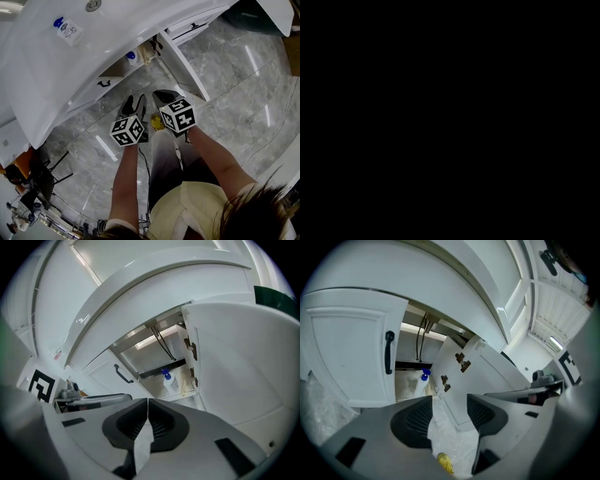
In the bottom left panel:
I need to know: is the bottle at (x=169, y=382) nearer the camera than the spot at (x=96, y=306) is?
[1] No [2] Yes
1

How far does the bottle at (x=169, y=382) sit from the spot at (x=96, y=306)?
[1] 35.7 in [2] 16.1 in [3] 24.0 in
2

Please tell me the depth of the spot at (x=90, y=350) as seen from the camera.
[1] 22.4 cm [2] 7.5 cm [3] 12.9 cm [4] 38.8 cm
1

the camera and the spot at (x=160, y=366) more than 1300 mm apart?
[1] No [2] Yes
1

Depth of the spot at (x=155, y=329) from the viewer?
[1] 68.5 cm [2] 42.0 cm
2

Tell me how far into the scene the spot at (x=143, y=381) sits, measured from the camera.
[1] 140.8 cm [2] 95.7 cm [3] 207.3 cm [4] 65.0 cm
4

